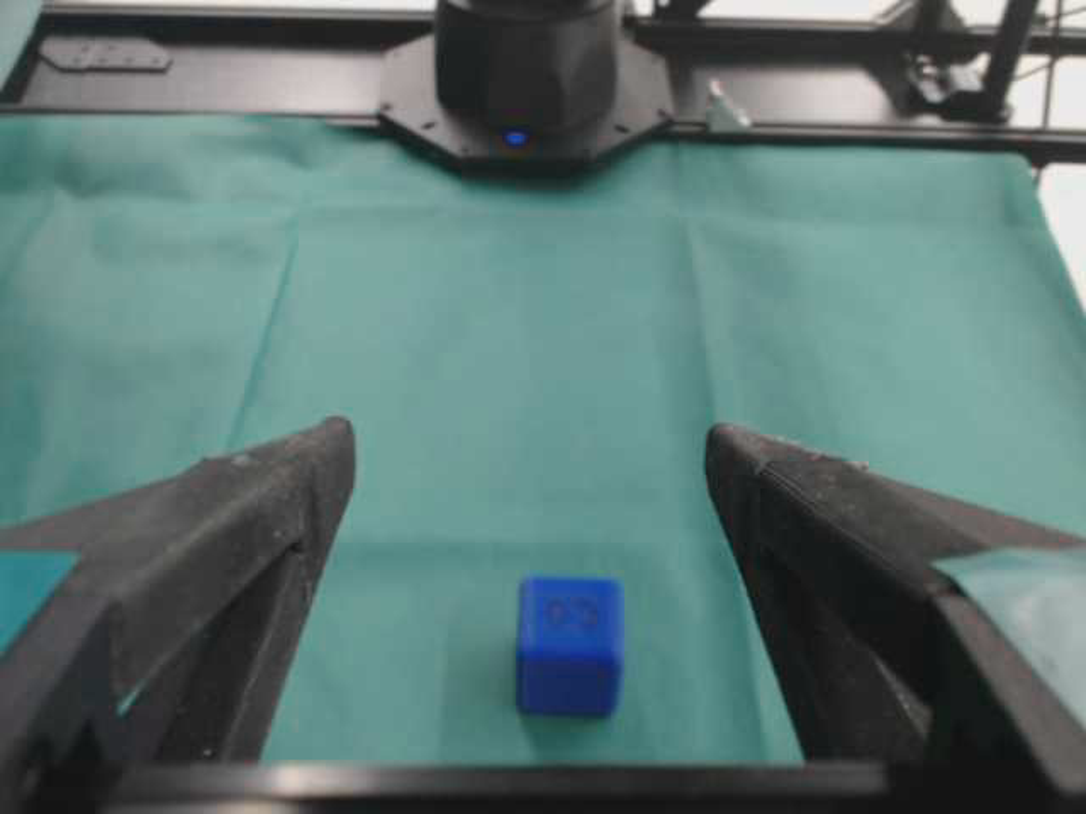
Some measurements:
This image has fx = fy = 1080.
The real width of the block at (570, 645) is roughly 4.0cm.
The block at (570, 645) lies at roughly 40.0cm from the camera.
